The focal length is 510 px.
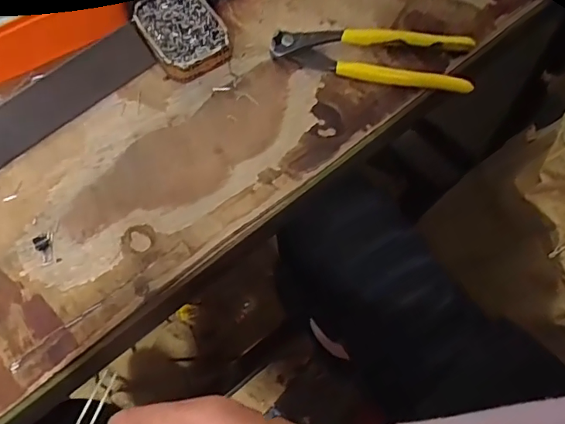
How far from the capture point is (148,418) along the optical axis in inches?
9.29

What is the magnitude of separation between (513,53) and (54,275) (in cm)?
70.5

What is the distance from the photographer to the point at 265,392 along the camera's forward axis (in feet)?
3.256

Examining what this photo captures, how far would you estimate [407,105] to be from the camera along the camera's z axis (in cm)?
40.5

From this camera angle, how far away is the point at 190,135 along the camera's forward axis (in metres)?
0.401

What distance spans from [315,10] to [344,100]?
0.100 meters

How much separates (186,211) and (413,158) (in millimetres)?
791

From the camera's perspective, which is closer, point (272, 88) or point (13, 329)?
point (13, 329)

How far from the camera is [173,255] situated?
1.189 feet

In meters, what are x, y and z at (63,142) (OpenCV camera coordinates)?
(-0.174, -0.055, 0.403)

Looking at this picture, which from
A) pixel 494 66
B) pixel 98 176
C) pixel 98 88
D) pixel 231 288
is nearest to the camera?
pixel 98 176

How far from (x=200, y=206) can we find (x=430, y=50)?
0.228 meters

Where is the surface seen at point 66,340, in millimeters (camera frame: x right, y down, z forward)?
(-143, 86, 338)

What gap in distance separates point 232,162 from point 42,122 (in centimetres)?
16.8

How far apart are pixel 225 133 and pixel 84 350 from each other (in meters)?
0.188

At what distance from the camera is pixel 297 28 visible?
443 millimetres

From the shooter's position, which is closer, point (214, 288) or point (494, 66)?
point (494, 66)

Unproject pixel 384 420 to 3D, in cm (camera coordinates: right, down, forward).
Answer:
(9.6, 19.7, 48.0)

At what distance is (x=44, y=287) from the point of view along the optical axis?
0.355m

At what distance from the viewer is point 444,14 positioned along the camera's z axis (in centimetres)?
43.9

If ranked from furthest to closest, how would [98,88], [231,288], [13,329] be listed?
[231,288], [98,88], [13,329]

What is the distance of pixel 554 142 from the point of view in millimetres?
448

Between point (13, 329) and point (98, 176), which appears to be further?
point (98, 176)
